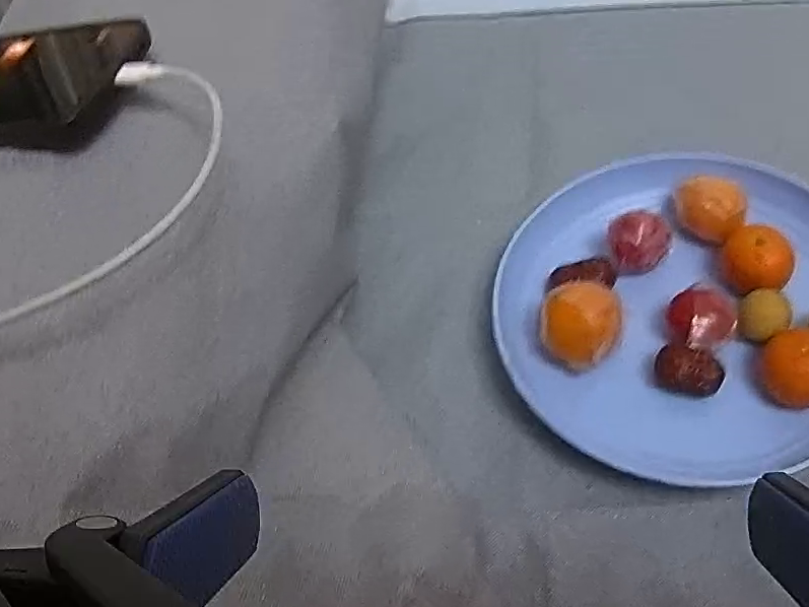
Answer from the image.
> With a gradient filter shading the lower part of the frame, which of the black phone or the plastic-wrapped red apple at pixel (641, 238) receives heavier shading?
The plastic-wrapped red apple
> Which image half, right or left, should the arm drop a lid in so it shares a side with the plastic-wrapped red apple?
Right
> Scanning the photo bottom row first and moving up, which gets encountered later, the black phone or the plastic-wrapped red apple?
The black phone
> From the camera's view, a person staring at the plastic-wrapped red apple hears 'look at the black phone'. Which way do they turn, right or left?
Left
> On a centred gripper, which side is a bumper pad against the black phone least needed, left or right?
Right
